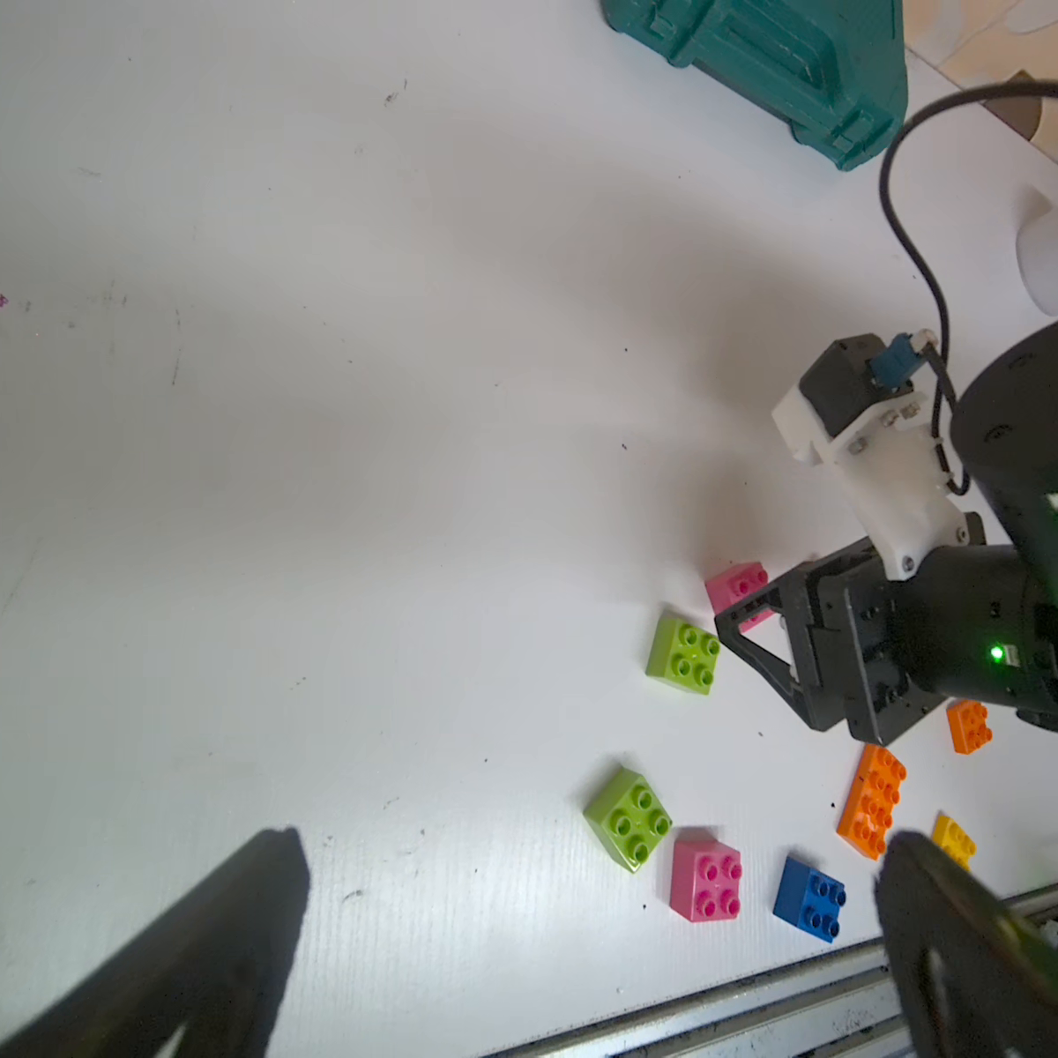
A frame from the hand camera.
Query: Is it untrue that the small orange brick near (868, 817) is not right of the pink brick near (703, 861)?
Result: yes
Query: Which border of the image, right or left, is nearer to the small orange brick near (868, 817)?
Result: right
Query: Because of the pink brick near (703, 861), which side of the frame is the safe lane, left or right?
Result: left
